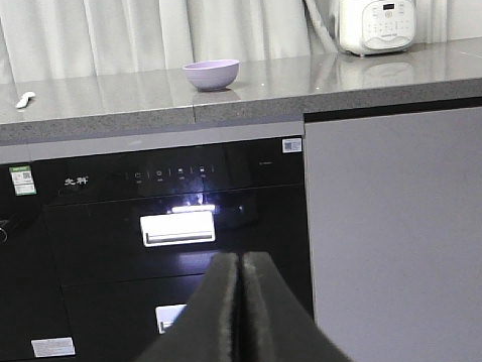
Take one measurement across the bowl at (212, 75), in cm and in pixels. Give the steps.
Actual size ~ 11.8 cm
Edges: (186, 78), (238, 73)
Size in the image = sqrt((238 - 186)**2 + (78 - 73)**2) = 52 px
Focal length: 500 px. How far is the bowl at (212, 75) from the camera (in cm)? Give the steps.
Distance from the camera = focal length * actual size / size in the image = 500 * 11.8 / 52 = 113.5 cm
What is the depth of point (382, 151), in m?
1.070
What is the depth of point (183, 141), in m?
1.072
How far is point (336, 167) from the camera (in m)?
1.085
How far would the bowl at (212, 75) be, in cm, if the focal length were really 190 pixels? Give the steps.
Distance from the camera = focal length * actual size / size in the image = 190 * 11.8 / 52 = 43.1 cm
